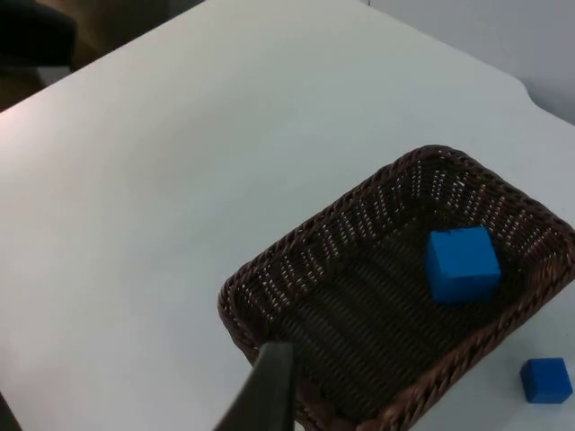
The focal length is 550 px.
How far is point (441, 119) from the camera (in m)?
0.685
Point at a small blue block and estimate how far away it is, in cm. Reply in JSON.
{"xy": [546, 378], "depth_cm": 45.2}
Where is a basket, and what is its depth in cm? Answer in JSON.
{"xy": [297, 241], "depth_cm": 50.8}
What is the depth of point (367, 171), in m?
0.646
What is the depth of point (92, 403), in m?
0.504
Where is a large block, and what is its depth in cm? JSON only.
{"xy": [461, 264], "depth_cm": 47.8}
